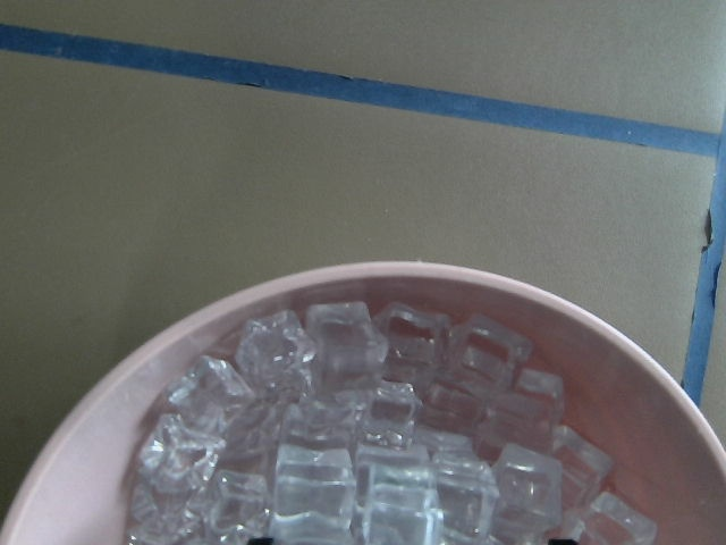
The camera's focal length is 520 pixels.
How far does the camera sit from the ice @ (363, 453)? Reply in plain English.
Somewhere near 173 mm.
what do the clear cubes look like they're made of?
They look like clear plastic or acrylic, though they could be real ice.
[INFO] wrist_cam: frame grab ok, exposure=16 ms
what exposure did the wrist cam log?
16 ms
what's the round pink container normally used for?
It's a bowl, normally used for holding food or small items.
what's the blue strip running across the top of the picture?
Blue tape on the surface
